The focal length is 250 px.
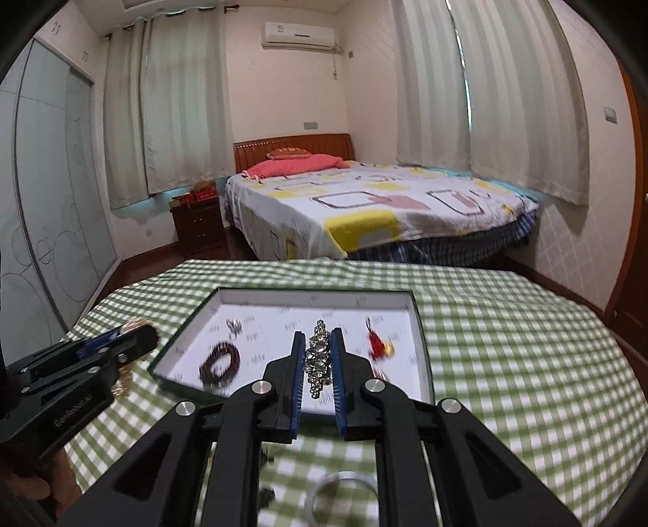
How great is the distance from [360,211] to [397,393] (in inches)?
25.16

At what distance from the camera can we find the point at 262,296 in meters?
0.41

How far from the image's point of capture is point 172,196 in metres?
2.08

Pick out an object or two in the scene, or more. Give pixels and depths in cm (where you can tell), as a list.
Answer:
- green checked tablecloth (506, 365): 23.8 cm
- nightstand (199, 225): 202.1 cm
- bed (365, 211): 65.7 cm
- dark bead bracelet (219, 367)
- tray (316, 298): 39.0 cm

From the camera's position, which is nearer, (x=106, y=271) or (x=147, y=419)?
(x=147, y=419)

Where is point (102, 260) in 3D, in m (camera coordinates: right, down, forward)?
(-1.948, -0.165, 1.635)

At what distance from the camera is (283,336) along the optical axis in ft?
1.13

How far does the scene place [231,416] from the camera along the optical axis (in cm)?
6.1

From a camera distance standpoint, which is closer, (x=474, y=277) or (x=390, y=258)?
(x=474, y=277)

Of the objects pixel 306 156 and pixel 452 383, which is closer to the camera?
pixel 452 383

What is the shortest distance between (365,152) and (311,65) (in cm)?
127.3

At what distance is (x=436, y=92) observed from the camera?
1298mm

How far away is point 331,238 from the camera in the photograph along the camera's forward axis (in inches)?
22.84

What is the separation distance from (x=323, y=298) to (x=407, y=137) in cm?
201.8

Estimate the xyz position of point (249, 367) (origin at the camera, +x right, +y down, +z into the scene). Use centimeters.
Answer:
(-8.5, 11.4, 29.6)

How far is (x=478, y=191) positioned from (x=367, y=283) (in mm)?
1043

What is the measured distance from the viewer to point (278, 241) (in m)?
0.92

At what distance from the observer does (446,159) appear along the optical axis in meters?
1.50
